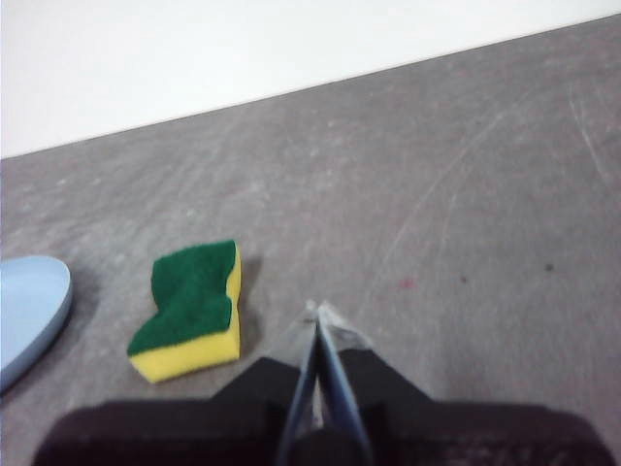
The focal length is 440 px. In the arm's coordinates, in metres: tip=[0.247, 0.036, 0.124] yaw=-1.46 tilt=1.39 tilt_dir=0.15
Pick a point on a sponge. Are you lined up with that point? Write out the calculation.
Sponge: at (190, 334)
Going straight down, the gripper lands: below the image
Error right in the image ≈ -0.098 m
Error up in the image ≈ 0.095 m
Image right, in the arm's axes = (cos(yaw), sin(yaw)) = (cos(-1.46), sin(-1.46)) = (0.111, -0.994)
Image up, in the arm's axes = (-sin(yaw), cos(yaw)) = (0.994, 0.111)
Move = error right × image right + error up × image up = -0.098 × (0.111, -0.994) + 0.095 × (0.994, 0.111) = (0.084, 0.108) m
Target = tip + move = (0.247, 0.036) + (0.084, 0.108) = (0.331, 0.144) m
Length of the move = √(0.084² + 0.108²) = 0.137 m
Lined up (within 0.02 m)? 0.137 ≥ 0.02, so no
